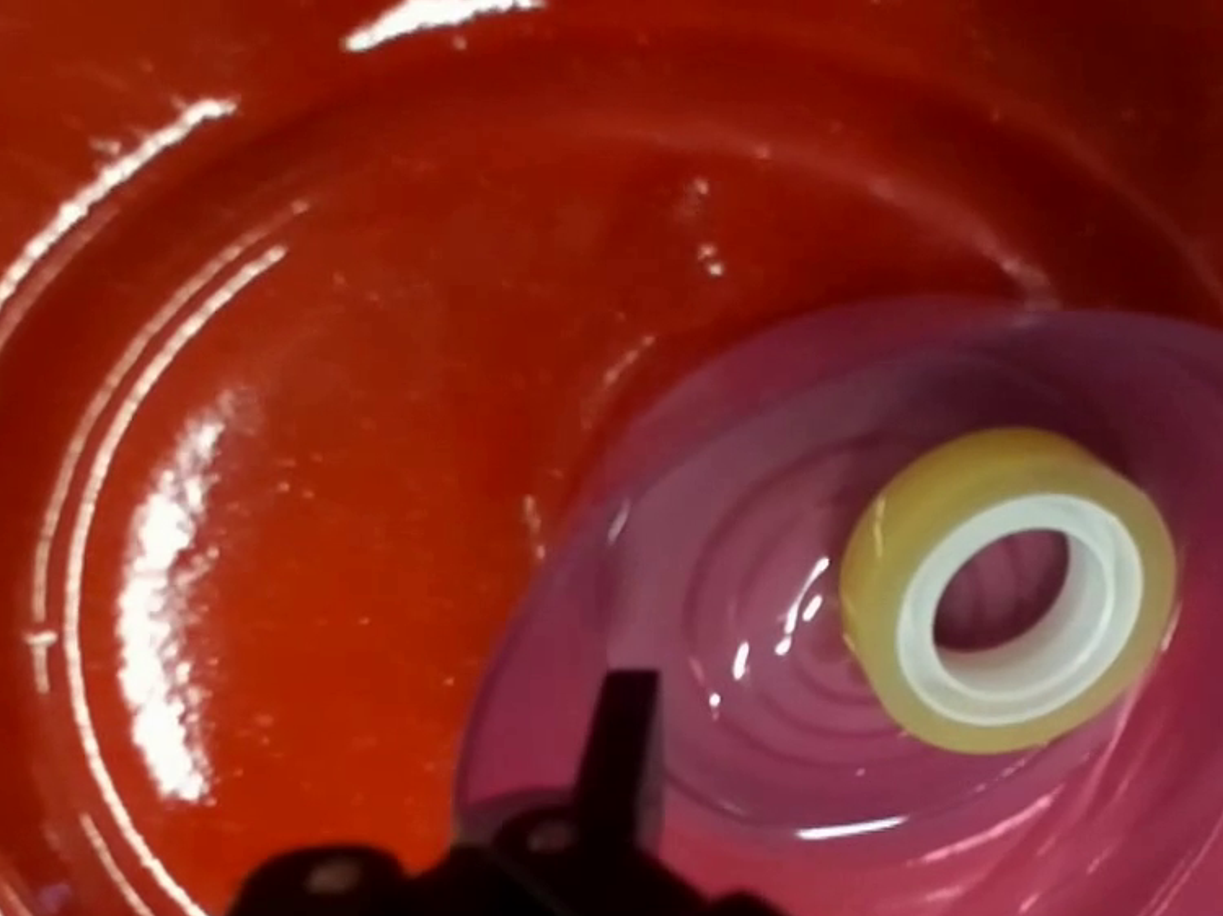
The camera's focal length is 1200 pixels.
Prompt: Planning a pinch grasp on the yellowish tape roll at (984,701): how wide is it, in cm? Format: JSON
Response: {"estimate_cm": 4.5}

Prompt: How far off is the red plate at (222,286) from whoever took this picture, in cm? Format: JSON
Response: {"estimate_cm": 14.0}

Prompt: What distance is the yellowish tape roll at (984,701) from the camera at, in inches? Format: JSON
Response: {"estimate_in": 6.7}

